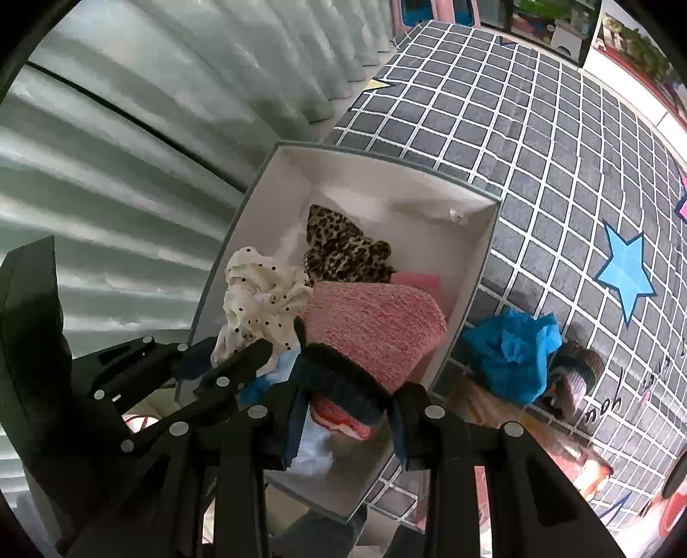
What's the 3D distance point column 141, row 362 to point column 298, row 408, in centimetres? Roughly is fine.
10 centimetres
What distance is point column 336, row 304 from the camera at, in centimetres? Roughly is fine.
11 centimetres
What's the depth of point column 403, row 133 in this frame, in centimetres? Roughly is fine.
28 centimetres
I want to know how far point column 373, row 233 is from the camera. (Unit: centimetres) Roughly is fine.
28 centimetres
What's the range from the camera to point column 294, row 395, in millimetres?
88 millimetres
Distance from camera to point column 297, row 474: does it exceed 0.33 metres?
no
